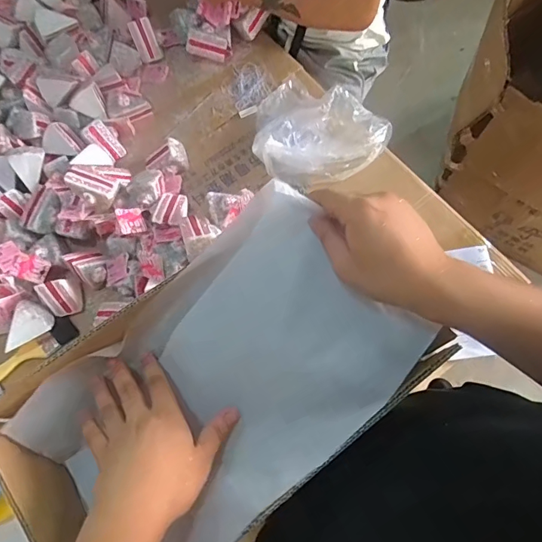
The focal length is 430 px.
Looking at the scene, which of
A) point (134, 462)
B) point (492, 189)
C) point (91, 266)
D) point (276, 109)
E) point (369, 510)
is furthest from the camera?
point (492, 189)

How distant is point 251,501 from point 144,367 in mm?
175

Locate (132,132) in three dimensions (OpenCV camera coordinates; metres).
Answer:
(-0.310, -0.311, 0.974)

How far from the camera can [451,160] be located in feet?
4.472

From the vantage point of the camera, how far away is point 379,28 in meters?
1.069

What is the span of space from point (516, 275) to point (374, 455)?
586 mm

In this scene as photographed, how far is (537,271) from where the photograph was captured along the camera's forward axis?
5.047 feet

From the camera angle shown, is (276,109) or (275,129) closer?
(275,129)

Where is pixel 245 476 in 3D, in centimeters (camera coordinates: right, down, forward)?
(-2.2, 17.9, 37.2)

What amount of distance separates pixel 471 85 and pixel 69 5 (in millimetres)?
1110

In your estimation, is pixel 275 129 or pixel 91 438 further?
pixel 275 129

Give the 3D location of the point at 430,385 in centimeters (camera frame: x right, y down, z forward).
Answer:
(25.1, 18.1, 67.0)

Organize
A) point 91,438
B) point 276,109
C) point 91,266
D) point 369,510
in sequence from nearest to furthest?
1. point 91,438
2. point 369,510
3. point 91,266
4. point 276,109

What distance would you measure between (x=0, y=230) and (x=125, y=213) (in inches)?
9.87

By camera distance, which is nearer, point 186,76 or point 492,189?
point 186,76

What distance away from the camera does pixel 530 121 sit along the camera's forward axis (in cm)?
109.2

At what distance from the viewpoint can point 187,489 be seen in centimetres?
34.9

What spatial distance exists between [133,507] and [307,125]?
79.4cm

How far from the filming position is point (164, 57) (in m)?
1.042

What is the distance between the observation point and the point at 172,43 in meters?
1.044

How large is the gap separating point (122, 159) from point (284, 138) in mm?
358

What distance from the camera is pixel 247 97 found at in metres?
1.008

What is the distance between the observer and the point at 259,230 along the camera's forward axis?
0.422 metres
